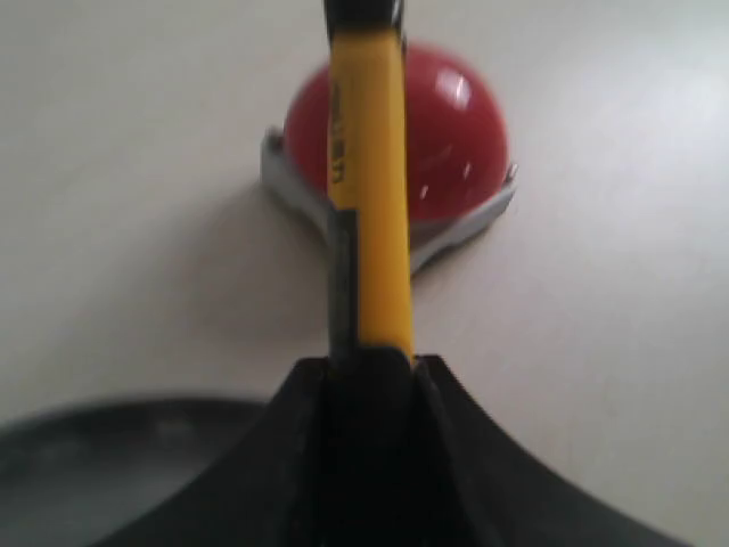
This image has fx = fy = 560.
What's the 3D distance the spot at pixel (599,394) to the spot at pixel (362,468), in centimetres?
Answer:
I'd say 17.1 centimetres.
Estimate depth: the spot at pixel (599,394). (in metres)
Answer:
Around 0.229 metres.
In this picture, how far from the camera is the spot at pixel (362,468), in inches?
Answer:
Close to 3.5 inches.
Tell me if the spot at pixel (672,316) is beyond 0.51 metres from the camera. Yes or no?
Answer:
No
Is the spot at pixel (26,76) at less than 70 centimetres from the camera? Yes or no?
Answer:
Yes
